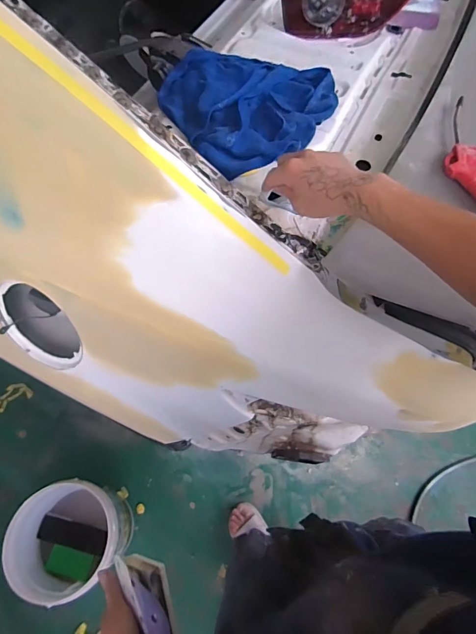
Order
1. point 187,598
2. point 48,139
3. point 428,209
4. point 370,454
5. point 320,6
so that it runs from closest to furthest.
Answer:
1. point 428,209
2. point 48,139
3. point 320,6
4. point 187,598
5. point 370,454

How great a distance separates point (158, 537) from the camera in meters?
1.276

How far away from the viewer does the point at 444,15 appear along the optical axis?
0.754 m

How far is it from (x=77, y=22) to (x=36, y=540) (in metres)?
1.787

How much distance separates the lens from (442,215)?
36.4cm

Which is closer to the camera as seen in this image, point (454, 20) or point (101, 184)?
point (101, 184)

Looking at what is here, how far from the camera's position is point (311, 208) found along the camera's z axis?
440 millimetres

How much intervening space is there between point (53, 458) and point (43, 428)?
0.119 meters

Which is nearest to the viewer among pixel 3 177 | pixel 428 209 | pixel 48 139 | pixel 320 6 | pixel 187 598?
pixel 428 209

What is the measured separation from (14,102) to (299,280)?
1.394ft

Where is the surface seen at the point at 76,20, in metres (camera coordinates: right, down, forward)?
(-0.602, -1.104, 1.379)

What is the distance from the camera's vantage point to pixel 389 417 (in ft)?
1.680

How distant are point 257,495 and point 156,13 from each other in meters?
1.815

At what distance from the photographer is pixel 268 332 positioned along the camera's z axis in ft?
1.716

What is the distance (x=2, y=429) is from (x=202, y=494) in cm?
81.4

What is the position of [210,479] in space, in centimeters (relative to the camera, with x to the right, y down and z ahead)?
(-10.2, 59.8, 135.8)

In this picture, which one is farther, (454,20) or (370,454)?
(370,454)

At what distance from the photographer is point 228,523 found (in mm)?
1268

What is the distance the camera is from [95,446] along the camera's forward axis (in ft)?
4.501

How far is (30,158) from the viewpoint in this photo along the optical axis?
1.625ft

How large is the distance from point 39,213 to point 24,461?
4.034ft

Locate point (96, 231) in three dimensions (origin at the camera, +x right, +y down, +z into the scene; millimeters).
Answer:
(-197, -120, 514)

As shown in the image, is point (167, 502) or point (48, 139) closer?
point (48, 139)
